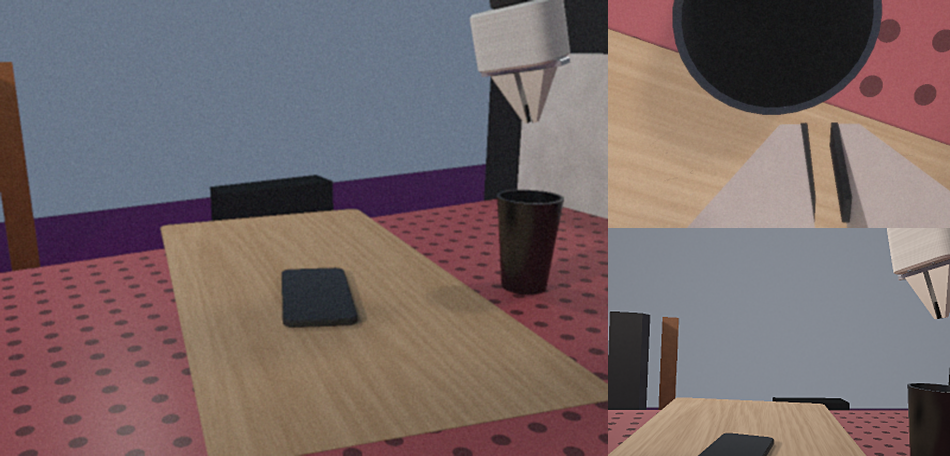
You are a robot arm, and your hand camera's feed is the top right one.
is it lined up with the cup at (x=776, y=11) within 2 centimetres or not
no
What's the along-axis gap between the gripper tips and the cup at (x=776, y=11)? Use cm. No need to be exact.
About 16 centimetres.
